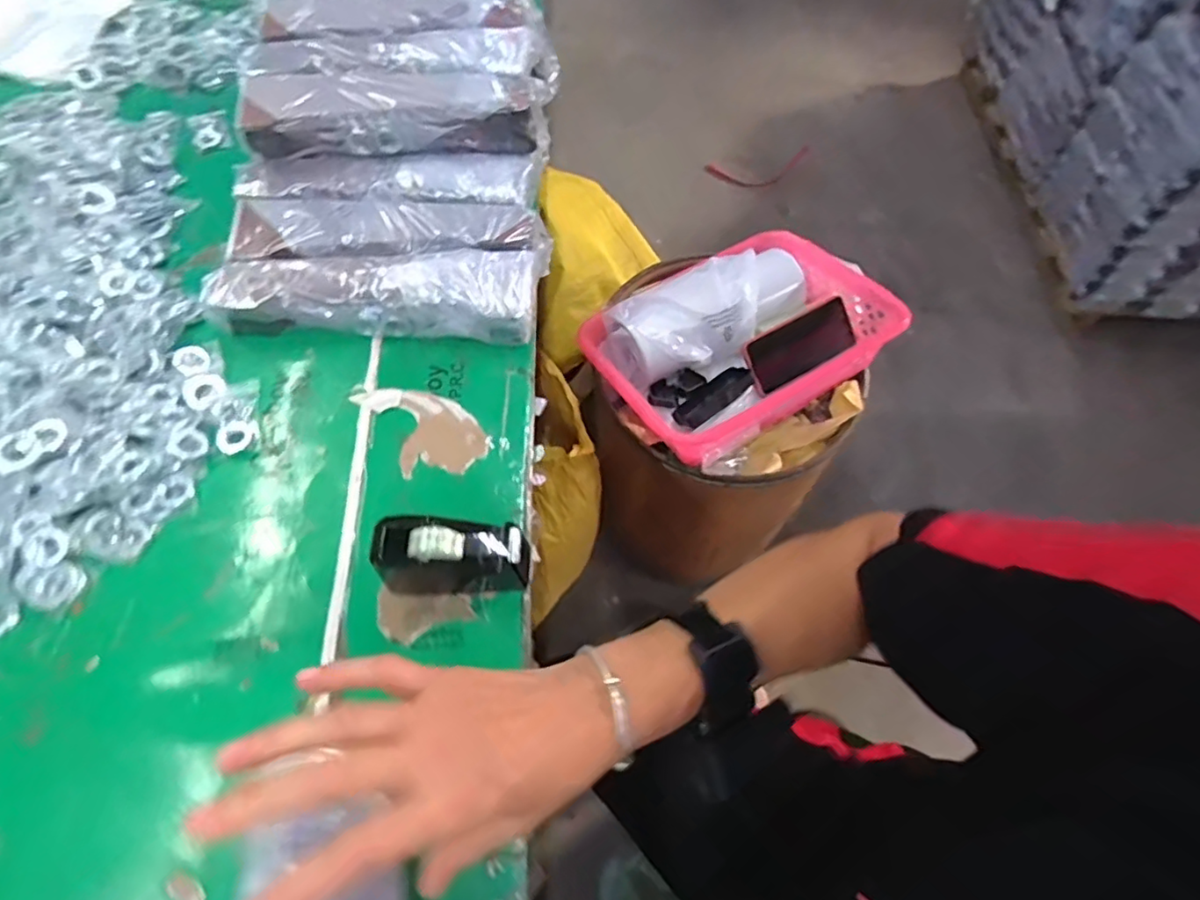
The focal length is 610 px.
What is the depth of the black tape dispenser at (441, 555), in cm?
48.7
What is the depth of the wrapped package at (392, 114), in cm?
66.1
